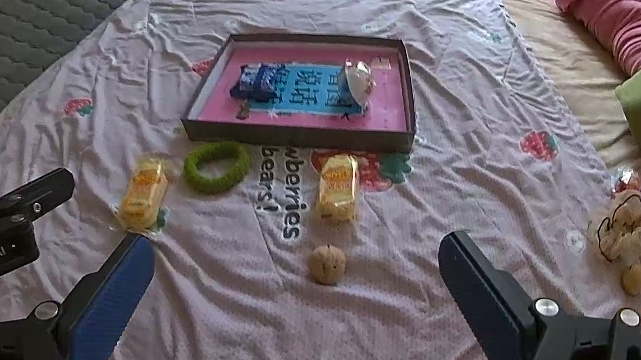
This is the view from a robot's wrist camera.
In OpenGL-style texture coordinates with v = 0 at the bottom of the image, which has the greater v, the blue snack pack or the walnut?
The blue snack pack.
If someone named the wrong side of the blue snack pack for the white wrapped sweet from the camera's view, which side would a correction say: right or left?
Right.
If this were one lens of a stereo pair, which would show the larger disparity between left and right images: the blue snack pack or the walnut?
The walnut.
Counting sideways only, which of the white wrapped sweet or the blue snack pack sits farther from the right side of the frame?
The blue snack pack.
